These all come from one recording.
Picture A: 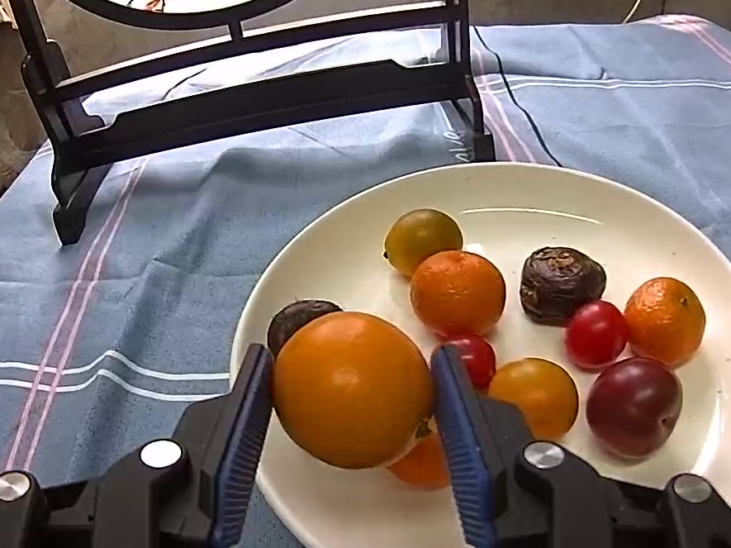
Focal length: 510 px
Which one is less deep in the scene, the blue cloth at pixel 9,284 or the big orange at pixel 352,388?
big orange

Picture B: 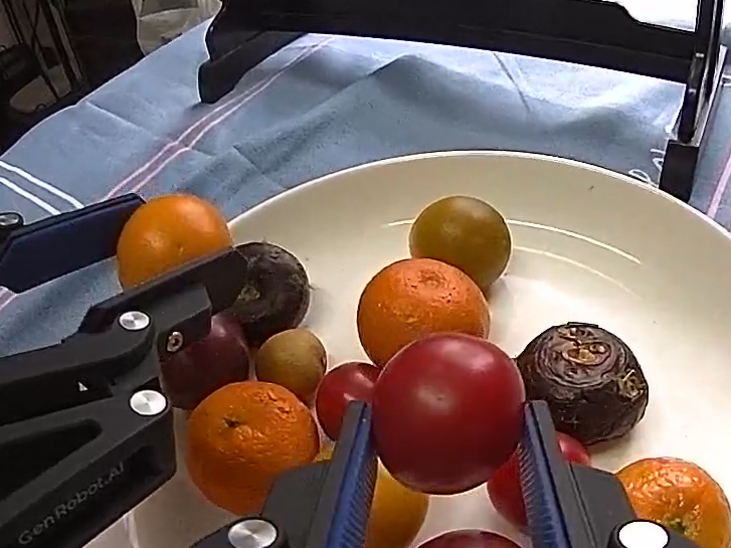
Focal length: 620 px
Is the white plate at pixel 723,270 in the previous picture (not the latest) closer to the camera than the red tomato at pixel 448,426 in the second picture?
No.

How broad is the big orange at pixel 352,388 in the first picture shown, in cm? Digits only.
3.5

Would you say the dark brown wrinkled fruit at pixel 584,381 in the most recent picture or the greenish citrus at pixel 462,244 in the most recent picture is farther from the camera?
greenish citrus

